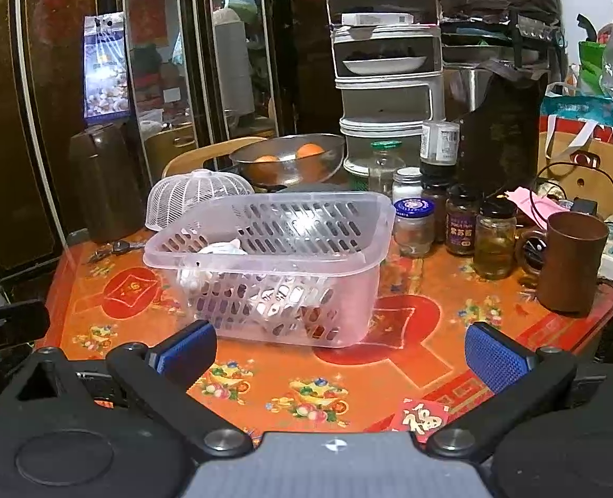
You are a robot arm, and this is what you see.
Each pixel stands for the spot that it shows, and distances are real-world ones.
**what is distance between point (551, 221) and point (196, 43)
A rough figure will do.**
1.26 meters

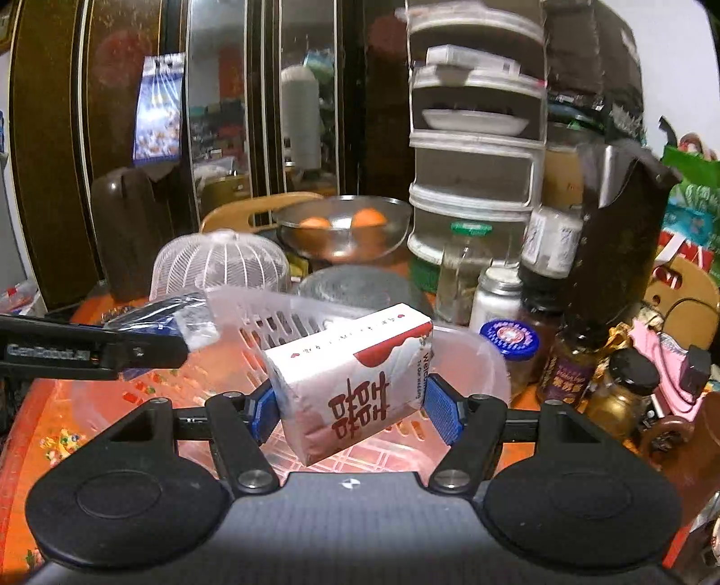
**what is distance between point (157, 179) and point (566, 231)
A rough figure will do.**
1.00 meters

